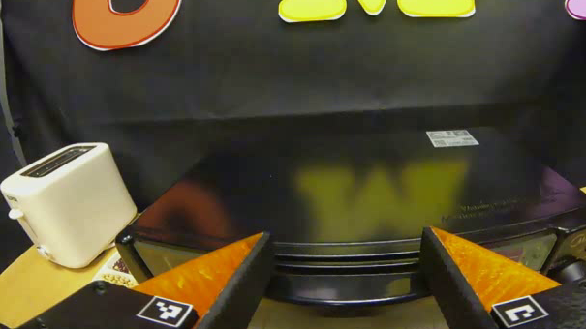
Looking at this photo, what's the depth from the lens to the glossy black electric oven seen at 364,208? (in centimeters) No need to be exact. 18cm.
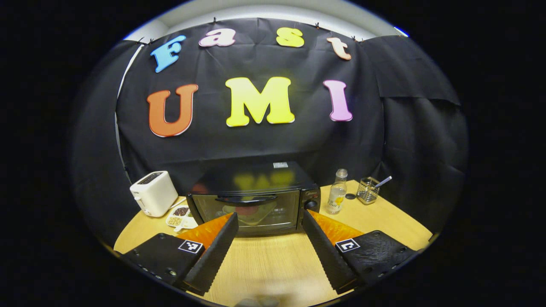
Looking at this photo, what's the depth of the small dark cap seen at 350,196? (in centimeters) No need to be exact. 47cm.
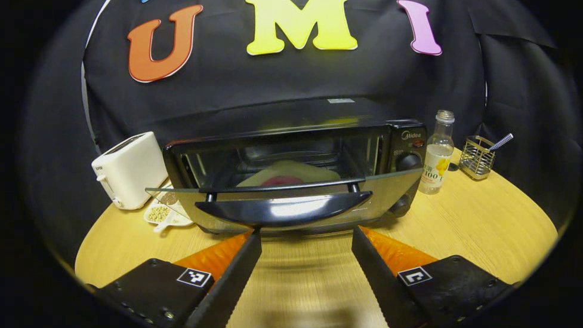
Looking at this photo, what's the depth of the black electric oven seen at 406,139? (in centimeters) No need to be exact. 17cm.
